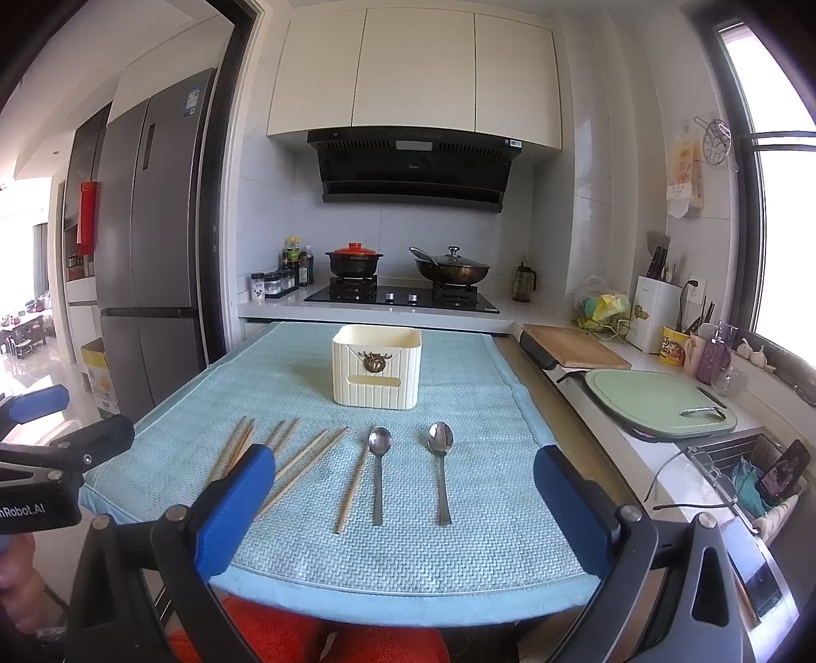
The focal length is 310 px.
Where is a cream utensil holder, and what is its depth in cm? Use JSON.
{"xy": [375, 360], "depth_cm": 54.7}
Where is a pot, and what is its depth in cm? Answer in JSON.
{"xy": [452, 268], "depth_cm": 117.6}
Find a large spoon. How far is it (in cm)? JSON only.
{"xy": [440, 436], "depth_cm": 47.9}
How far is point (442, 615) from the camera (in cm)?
22.4
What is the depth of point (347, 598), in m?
0.237
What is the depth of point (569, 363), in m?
0.645
